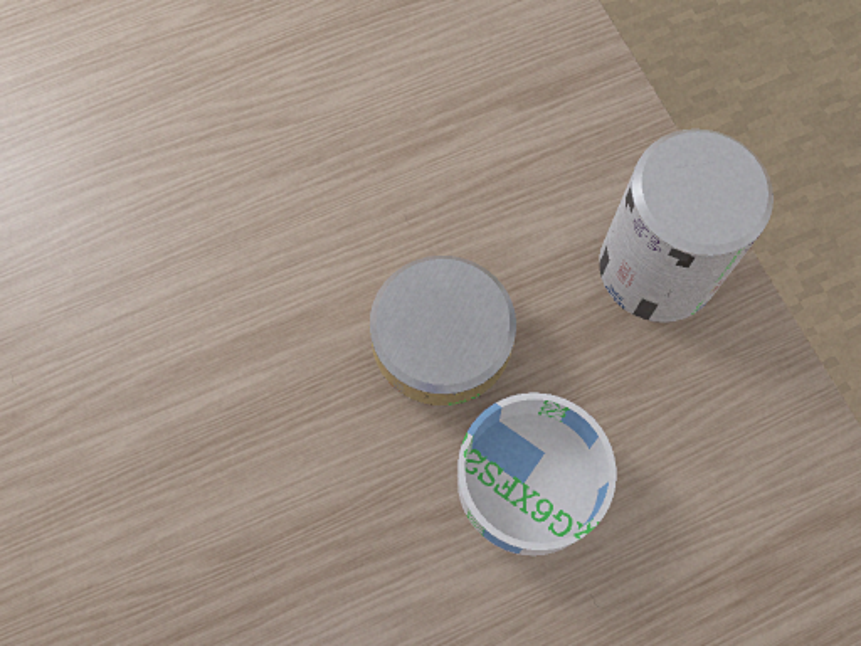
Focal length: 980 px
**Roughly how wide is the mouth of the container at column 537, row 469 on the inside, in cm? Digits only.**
8

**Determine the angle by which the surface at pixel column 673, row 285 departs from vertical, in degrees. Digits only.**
0

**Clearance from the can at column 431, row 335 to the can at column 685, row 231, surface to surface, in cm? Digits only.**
6

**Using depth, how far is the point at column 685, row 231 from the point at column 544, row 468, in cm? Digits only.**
16

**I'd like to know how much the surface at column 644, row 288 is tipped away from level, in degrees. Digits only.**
90

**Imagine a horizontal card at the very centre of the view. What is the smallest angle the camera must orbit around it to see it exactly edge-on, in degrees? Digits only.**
70

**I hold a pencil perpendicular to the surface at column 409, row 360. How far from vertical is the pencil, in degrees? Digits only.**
0

